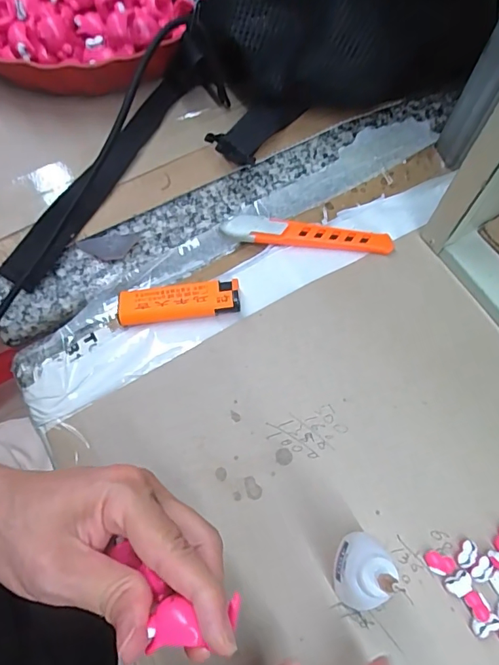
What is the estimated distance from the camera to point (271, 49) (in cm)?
33.5

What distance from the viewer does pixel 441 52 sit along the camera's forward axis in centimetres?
36.0

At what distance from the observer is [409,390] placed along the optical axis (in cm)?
30.1

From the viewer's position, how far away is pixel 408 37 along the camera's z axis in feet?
1.08

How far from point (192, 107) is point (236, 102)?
0.117 feet

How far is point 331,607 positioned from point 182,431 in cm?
12.7

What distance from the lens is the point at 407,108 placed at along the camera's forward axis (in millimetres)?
401

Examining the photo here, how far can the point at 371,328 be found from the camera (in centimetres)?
31.8

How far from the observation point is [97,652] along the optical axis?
0.36 meters

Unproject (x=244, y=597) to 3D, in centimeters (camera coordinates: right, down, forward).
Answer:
(-0.3, 14.4, 25.9)

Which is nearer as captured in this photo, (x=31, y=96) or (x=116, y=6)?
(x=116, y=6)

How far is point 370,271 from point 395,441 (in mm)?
118

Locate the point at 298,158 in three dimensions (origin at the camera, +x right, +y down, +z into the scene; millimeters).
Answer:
(39, -138, 381)

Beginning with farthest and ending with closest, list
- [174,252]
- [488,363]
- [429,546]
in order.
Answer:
[174,252] → [488,363] → [429,546]

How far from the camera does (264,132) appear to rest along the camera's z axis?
0.37m

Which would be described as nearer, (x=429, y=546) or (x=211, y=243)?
(x=429, y=546)

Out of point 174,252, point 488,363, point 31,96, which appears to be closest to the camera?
point 488,363

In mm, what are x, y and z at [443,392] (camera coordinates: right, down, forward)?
(122, 38, 301)

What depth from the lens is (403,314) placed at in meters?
0.32

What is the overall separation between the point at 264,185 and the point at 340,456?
0.21 m

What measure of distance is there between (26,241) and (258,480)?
22.4 centimetres

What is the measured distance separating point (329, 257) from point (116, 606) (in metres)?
0.25

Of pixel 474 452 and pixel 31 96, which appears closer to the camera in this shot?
pixel 474 452
